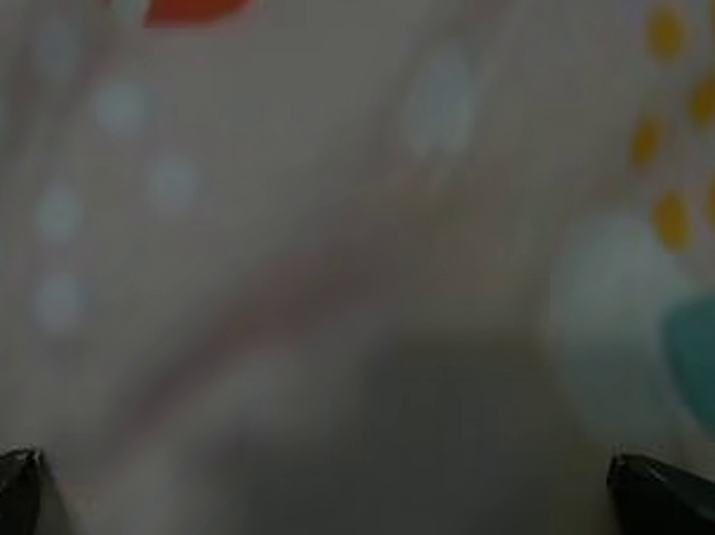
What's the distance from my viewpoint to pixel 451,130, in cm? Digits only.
11.2

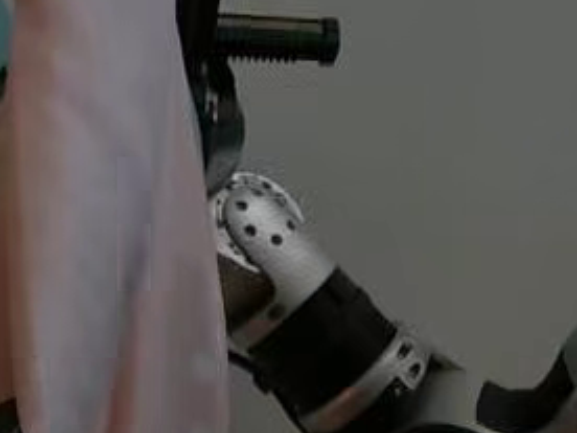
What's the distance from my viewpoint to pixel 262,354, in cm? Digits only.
37.6

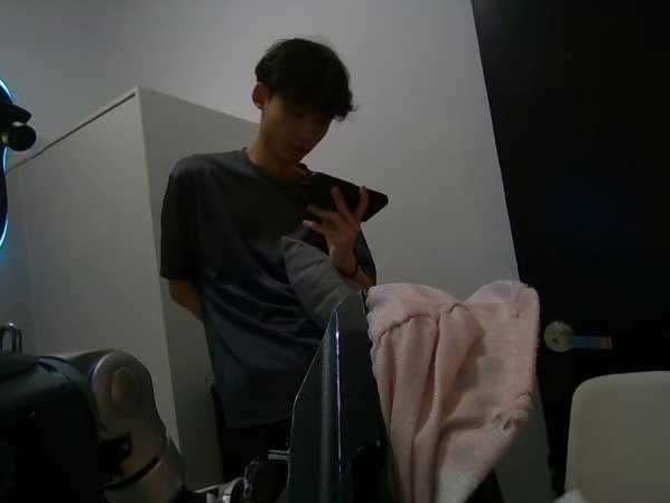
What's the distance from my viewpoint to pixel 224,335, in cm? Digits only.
93.0

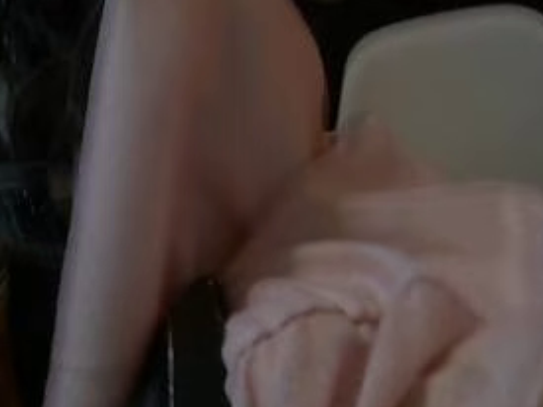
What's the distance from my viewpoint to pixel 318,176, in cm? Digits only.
11.2

